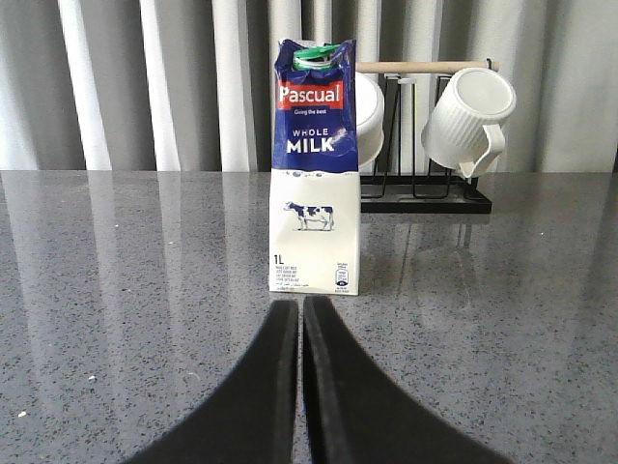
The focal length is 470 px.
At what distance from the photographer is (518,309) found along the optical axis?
14.79 inches

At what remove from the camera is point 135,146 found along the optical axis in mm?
794

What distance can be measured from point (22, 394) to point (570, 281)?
0.425 m

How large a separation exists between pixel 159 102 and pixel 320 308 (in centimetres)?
70.9

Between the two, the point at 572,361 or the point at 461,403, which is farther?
the point at 572,361

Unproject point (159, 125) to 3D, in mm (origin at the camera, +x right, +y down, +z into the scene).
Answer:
(-240, -136, 760)

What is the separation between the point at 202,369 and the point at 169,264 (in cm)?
17.1

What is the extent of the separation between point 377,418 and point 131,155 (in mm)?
799

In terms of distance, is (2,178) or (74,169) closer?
(2,178)

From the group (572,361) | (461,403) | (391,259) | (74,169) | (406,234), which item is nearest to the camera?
(461,403)

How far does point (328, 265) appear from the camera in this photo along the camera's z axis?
1.268 feet

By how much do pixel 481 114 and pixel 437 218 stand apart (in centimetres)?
13.1

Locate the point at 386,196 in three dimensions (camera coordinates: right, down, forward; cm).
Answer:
(10.1, -1.8, 62.2)

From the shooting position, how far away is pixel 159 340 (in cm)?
34.2

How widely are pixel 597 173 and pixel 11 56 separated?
94.2 cm

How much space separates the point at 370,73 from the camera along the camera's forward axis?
2.121ft

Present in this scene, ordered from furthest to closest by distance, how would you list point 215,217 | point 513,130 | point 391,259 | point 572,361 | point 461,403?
point 513,130 > point 215,217 > point 391,259 > point 572,361 > point 461,403

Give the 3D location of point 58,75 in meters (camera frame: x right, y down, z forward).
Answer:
(-0.411, -0.220, 0.782)

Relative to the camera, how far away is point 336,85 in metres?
0.342

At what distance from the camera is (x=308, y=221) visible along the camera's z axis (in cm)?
37.3

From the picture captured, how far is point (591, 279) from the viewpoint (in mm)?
421

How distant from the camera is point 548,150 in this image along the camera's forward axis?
784mm

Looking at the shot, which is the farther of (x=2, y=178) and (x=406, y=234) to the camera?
(x=2, y=178)
